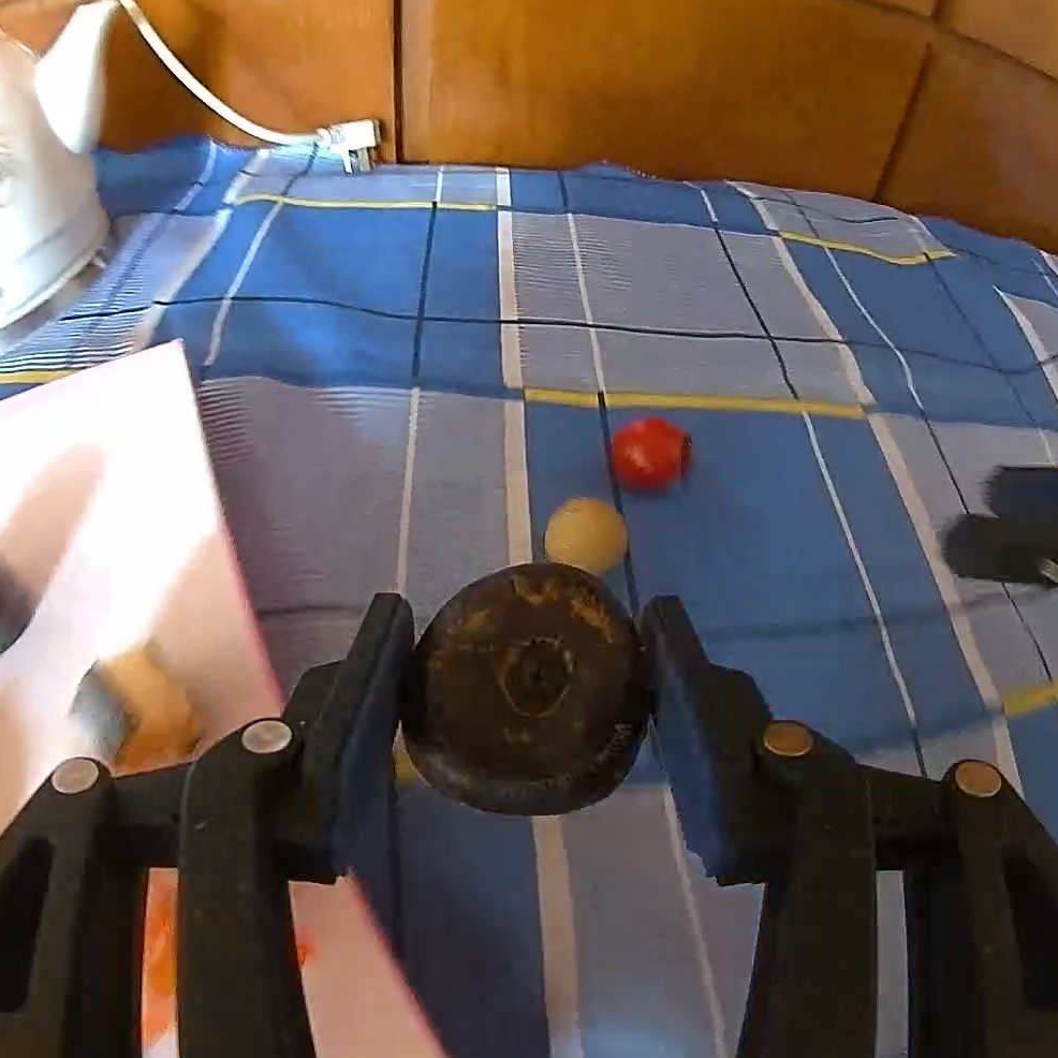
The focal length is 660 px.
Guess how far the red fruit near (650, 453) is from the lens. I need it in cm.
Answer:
~23.8 cm.
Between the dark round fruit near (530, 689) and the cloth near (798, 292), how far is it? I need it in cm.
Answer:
~32.1 cm.
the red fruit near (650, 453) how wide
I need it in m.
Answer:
~0.031 m.
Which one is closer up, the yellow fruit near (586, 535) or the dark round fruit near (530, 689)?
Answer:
The dark round fruit.
